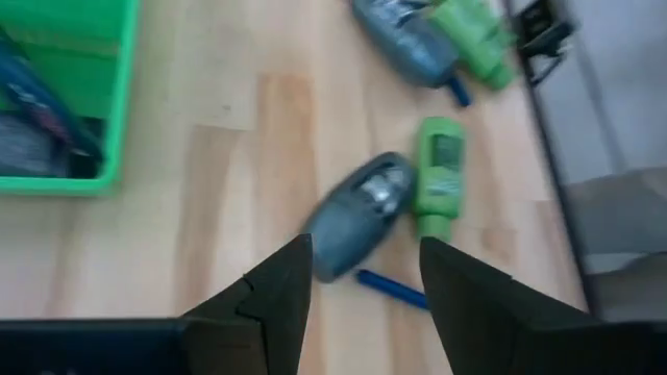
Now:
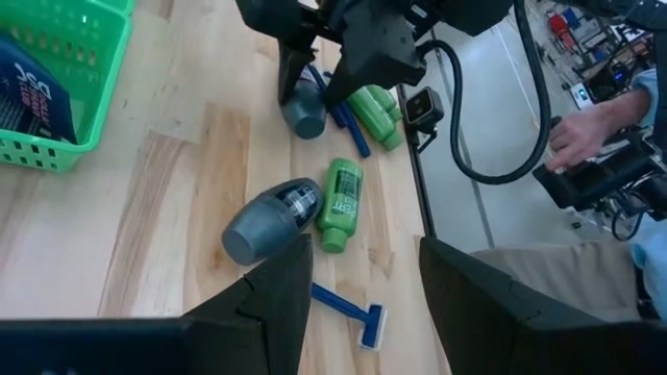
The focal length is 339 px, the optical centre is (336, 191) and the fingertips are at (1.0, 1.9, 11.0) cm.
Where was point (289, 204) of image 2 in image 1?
[371, 196]
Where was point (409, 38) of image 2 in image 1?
out of view
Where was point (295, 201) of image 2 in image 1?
[379, 190]
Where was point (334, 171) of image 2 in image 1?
[426, 136]
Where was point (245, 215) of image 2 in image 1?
[317, 218]
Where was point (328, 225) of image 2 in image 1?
[425, 211]
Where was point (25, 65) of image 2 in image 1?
[22, 84]
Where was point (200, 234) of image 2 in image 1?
[269, 243]
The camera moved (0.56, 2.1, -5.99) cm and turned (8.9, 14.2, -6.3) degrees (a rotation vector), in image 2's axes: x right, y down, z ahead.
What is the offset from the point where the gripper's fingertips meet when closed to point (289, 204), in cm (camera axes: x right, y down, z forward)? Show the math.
Same point in image 1: (371, 196)
Lens distortion: small
Without the rotation = (371, 196) rotated by (-8.9, -14.2, 6.3) degrees = (283, 249)
Shift in y = 249 - 204 = 45 px
Pixels from centre = 249 - 191 = 58 px
Depth = (focal length * move down - pixels from centre * move ahead) / shift = (339 * 2.1 - 58 * (-5.99)) / 45 = (711.9 - (-347.42)) / 45 = 1059.32 / 45 = 23.5 cm
Right of the camera = (x - centre x) * depth / focal length = (289 - 336) * 23.5 / 339 = -3.3 cm
Down from the camera = (y - centre y) * depth / focal length = (204 - 191) * 23.5 / 339 = 0.9 cm
Offset = (right, down, depth) - fingertips = (-3.3, 0.9, 23.5) - (1.0, 1.9, 11.0) = (-4.3, -1.0, 12.5) cm
Between the fingers? no
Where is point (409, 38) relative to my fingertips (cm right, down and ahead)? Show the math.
Same point in image 1: out of view, so can't triangulate
Depth by eye ~ 22.9 cm
Right of the camera ~ 5.0 cm
Down from the camera ~ -10.5 cm
Offset = (right, down, depth) - fingertips = (5.0, -10.5, 22.9) - (1.0, 1.9, 11.0) = (4.0, -12.4, 11.9) cm
Between the fingers? no
